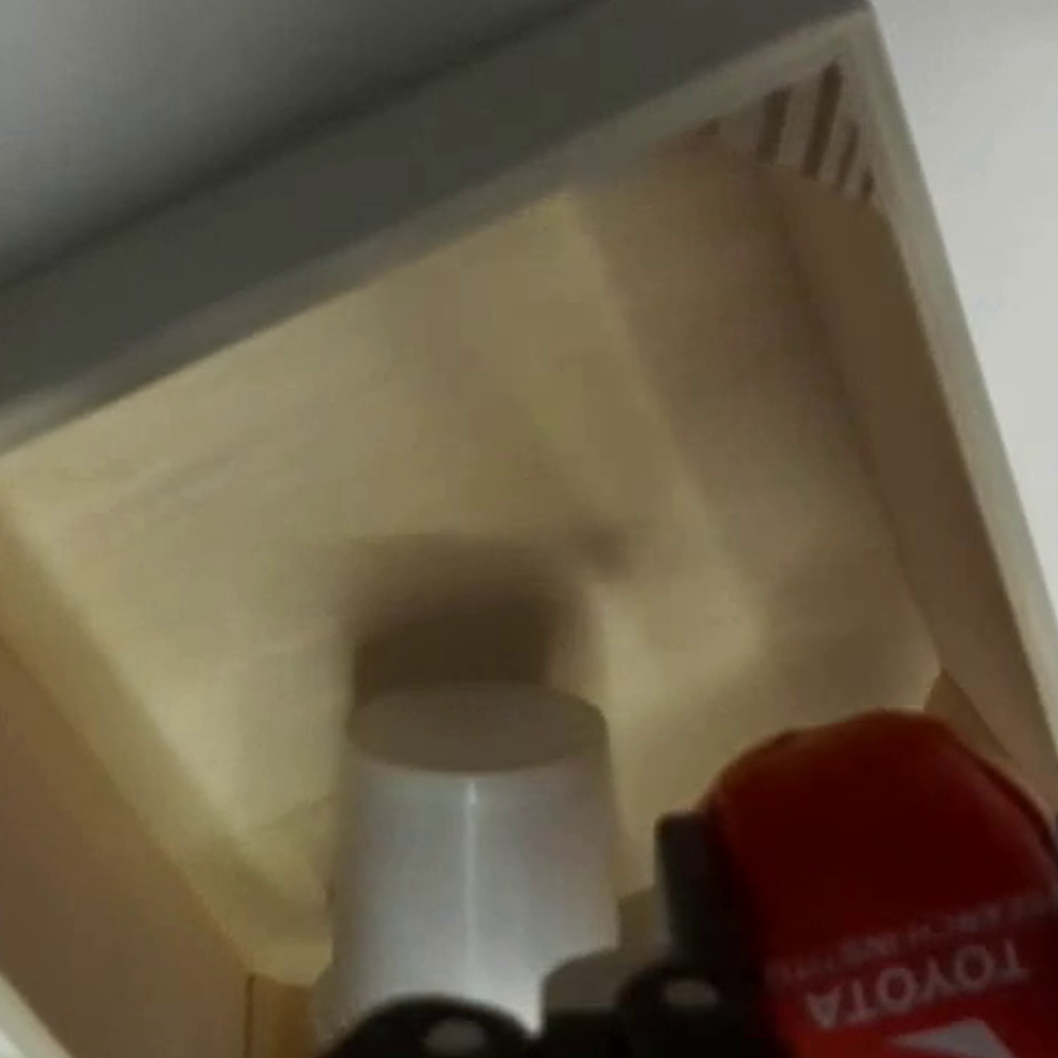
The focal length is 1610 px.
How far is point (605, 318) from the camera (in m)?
0.214
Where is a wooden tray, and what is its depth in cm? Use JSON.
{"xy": [502, 404], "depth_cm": 21.7}
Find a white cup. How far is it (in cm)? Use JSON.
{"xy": [472, 868], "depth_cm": 20.5}
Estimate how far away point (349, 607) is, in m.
0.227
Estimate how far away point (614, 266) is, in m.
0.211
